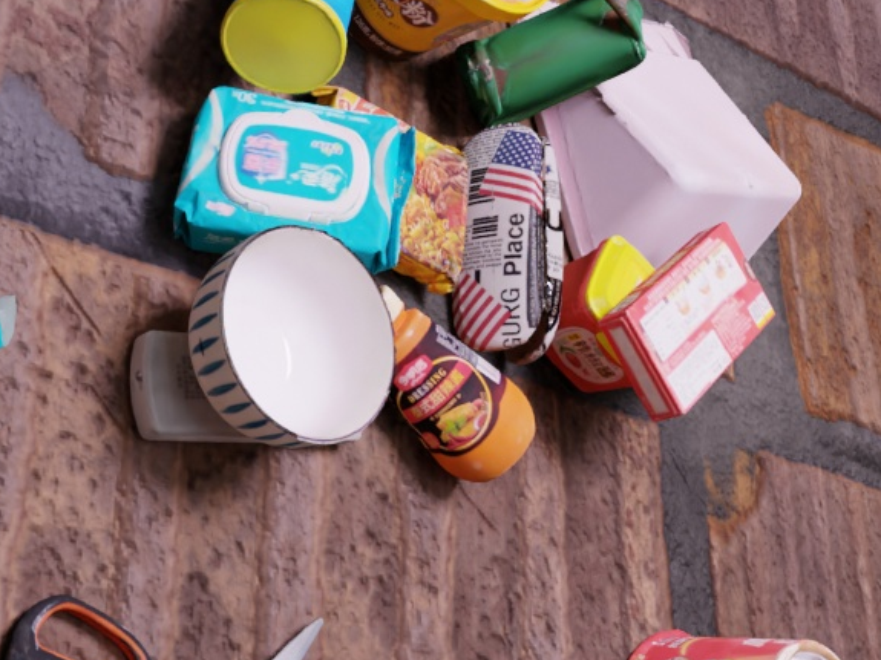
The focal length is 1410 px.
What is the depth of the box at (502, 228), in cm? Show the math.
Opposite edges: (528, 126), (508, 359)
Real span across the view ≈ 15.5 cm
Span in the image = sqrt((528 - 508)^2 + (359 - 126)^2) = 234 px
Distance from the camera = focal length * real span / span in the image = 1410 * 15.5 / 234 = 93.4 cm
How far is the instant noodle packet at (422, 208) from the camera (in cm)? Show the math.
Opposite edges: (344, 88), (442, 293)
Real span across the view ≈ 14.5 cm
Span in the image = sqrt((442 - 344)^2 + (293 - 88)^2) = 227 px
Distance from the camera = focal length * real span / span in the image = 1410 * 14.5 / 227 = 90.1 cm
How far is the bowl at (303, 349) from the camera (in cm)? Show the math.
Opposite edges: (290, 226), (290, 446)
Real span across the view ≈ 11.8 cm
Span in the image = 446 - 226 = 220 px
Distance from the camera = focal length * real span / span in the image = 1410 * 11.8 / 220 = 75.6 cm
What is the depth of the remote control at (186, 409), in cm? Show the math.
Opposite edges: (134, 339), (275, 442)
Real span across the view ≈ 9.7 cm
Span in the image = sqrt((275 - 134)^2 + (442 - 339)^2) = 175 px
Distance from the camera = focal length * real span / span in the image = 1410 * 9.7 / 175 = 78.2 cm
